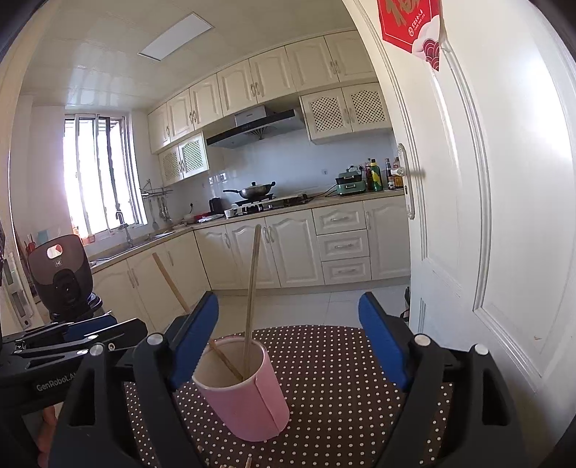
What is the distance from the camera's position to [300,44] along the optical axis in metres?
1.389

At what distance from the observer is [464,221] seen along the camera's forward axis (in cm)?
32.5

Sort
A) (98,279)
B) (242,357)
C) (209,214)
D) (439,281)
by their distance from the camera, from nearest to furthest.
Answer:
(242,357)
(439,281)
(98,279)
(209,214)

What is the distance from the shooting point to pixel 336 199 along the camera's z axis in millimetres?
1585

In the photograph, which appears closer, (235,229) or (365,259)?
(365,259)

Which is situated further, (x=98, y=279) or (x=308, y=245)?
(x=308, y=245)

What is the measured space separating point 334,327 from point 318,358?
8.3 centimetres

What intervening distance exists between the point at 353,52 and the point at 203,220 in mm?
2057

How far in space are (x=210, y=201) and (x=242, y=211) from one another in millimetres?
516

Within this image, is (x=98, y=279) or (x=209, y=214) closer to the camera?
(x=98, y=279)

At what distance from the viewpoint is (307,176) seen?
2.039 m

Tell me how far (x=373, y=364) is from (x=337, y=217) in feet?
4.538

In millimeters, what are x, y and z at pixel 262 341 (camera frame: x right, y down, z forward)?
(-47, 203, 389)

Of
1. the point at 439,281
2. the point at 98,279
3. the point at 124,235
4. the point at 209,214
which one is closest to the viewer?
the point at 439,281

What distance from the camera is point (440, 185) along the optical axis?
409 millimetres

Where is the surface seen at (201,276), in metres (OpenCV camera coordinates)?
(-0.827, 0.402, 2.015)

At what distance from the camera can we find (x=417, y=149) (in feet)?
1.607

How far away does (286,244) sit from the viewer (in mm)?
1777

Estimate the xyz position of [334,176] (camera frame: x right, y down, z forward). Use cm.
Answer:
(42.2, -52.1, 197.5)

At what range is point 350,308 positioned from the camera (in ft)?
4.925

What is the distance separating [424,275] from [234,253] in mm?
1622

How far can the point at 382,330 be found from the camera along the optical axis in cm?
8.3

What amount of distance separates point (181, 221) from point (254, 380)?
101.91 inches
